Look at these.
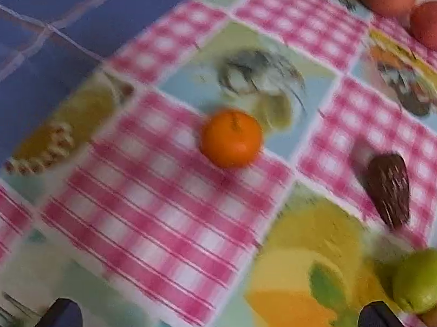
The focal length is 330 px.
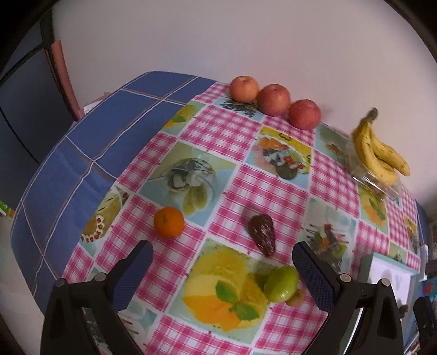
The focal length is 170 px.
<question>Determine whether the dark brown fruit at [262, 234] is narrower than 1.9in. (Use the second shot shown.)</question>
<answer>Yep.</answer>
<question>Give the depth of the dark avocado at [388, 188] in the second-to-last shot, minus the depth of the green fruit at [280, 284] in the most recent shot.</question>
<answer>2in.</answer>
